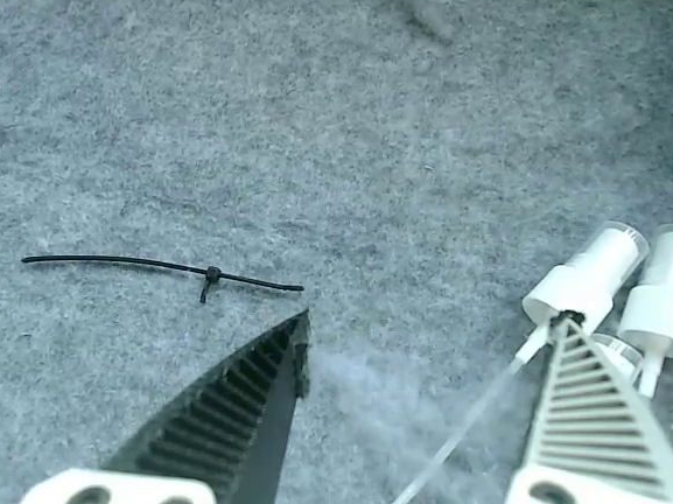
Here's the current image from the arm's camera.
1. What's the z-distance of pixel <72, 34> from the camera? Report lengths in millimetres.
Around 233mm
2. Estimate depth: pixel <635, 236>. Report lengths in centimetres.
Around 18cm
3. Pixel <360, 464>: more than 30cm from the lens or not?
No
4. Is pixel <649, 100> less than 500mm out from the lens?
Yes
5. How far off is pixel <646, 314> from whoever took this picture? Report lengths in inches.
Around 7in
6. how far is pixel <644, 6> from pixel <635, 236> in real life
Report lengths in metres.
Around 0.11m
